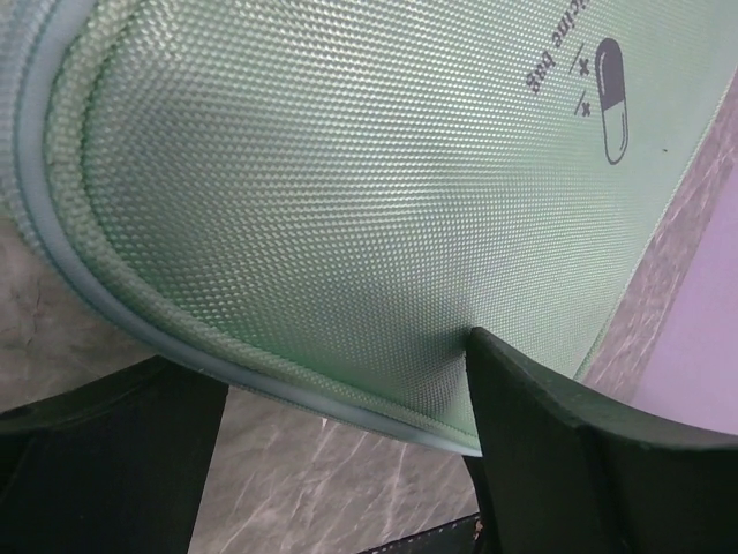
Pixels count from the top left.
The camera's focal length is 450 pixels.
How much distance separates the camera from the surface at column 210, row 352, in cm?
Approximately 9.7 centimeters

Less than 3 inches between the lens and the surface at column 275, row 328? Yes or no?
No

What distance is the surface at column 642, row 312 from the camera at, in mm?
Approximately 566 millimeters

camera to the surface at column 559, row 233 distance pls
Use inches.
Approximately 6.4 inches

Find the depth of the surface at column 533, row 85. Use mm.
Approximately 133 millimeters

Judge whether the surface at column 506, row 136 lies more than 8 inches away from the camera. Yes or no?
No

